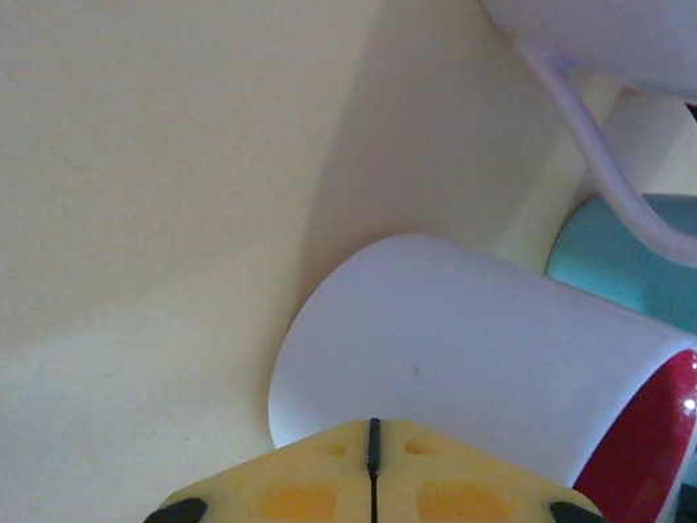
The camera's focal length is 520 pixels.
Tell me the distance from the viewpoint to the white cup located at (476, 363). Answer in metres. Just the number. 0.111
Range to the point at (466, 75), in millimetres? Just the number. 149
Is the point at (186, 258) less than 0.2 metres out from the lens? Yep.
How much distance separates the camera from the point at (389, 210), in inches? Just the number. 5.9
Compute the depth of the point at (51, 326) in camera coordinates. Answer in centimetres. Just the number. 10.3
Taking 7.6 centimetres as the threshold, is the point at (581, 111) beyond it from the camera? Yep.
